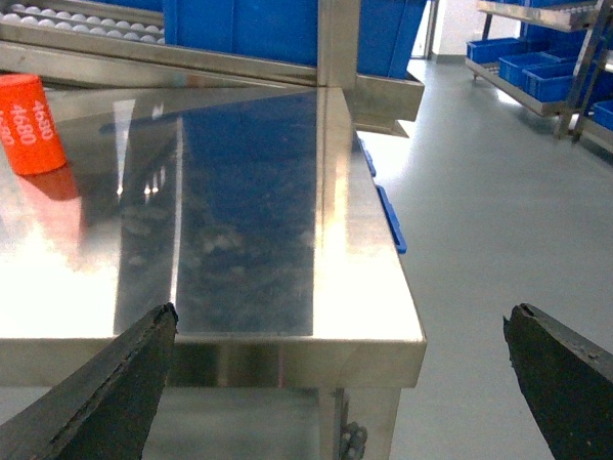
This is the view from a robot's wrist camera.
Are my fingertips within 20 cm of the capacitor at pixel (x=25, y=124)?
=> No
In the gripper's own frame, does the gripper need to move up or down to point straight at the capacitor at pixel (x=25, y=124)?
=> Down
